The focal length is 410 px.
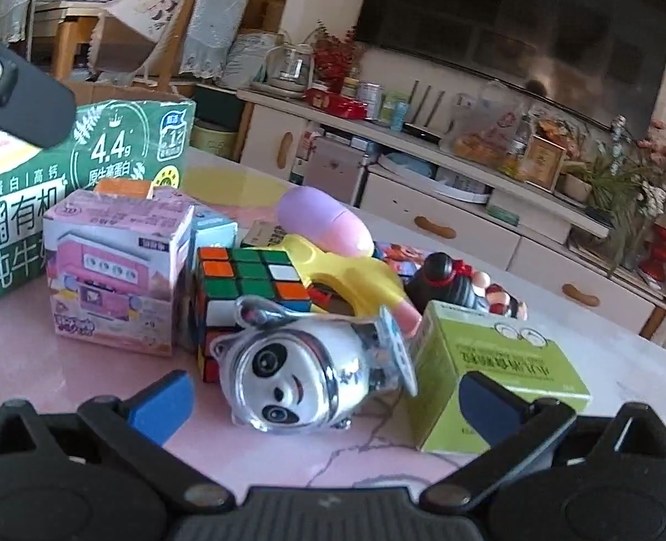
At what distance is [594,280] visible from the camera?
1.08 meters

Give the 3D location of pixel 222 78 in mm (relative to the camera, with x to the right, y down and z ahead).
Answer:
(-468, -819, 1562)

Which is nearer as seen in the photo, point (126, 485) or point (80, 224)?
point (126, 485)

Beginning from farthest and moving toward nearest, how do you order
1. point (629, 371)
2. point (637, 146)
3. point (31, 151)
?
point (637, 146)
point (629, 371)
point (31, 151)

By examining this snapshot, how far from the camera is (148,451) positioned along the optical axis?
0.210 ft

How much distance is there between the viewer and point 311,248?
25.7 cm

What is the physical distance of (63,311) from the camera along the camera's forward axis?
0.17 meters

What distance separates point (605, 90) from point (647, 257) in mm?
614

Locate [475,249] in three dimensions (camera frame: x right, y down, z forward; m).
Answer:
(0.439, -0.065, 1.204)

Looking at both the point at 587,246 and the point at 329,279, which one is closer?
the point at 329,279

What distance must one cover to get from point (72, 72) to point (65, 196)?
164.0 cm

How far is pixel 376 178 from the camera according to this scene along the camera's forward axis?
1255 millimetres

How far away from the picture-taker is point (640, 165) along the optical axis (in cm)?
106.7

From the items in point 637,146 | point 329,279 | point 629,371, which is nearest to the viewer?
point 329,279

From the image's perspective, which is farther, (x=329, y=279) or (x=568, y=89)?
(x=568, y=89)

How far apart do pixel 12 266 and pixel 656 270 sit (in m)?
1.68

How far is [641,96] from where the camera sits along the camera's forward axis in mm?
1034

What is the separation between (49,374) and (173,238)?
0.10 metres

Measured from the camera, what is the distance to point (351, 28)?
1.42m

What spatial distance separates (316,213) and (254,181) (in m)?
0.25

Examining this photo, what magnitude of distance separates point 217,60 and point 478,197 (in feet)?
3.85

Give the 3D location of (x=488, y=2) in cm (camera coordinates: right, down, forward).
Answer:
(55.5, -96.0, 115.6)

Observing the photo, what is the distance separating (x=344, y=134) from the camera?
1306mm
